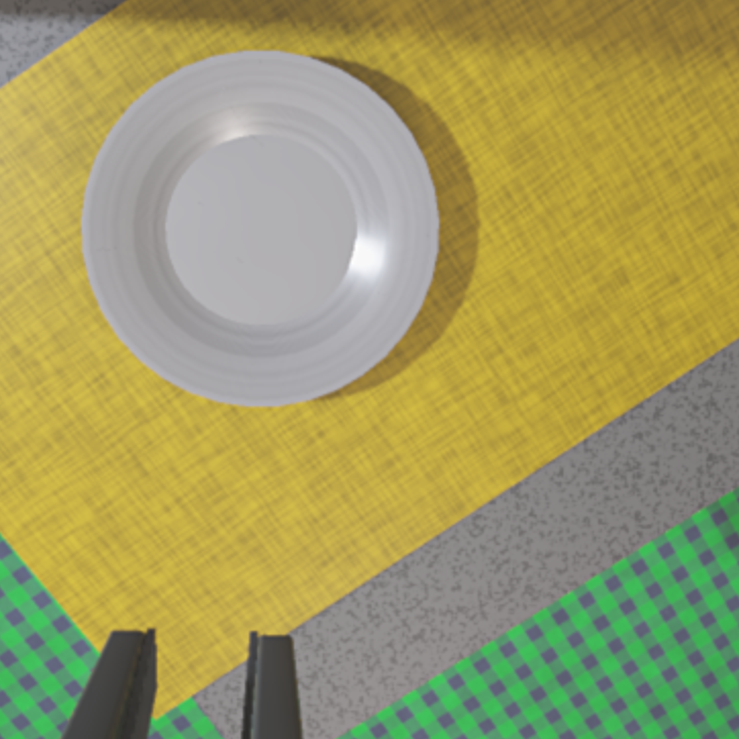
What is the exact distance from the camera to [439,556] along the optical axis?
0.416 m

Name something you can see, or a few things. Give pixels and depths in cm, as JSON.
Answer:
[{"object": "plate", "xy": [260, 227], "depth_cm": 35.5}]

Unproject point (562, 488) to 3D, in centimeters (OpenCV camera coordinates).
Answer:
(9.1, 5.6, 41.6)

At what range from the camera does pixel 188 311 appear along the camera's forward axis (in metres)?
0.357

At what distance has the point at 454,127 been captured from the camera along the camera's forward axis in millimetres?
360

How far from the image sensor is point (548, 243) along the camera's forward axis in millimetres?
380

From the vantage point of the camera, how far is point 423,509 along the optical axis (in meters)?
0.406

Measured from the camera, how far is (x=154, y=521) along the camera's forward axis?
1.271 ft

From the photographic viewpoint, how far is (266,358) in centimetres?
36.4

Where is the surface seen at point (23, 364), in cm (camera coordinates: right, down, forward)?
(-15.1, -0.2, 35.9)

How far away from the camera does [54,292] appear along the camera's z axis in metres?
0.353
